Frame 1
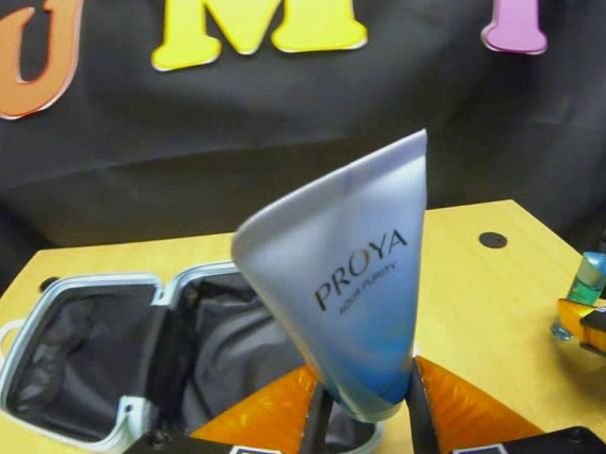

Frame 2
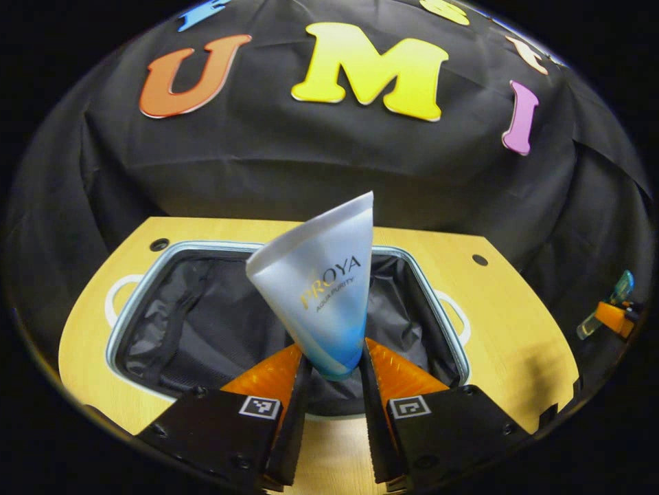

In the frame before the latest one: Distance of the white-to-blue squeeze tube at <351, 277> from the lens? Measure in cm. 7.9cm
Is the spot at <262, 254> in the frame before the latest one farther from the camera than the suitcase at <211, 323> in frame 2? no
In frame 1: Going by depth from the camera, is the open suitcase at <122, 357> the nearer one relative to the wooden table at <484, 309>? yes
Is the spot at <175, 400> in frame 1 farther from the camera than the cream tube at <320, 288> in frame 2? yes
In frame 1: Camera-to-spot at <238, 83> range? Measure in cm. 47.4cm
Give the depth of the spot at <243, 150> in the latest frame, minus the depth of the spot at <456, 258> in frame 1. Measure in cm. -8.3cm
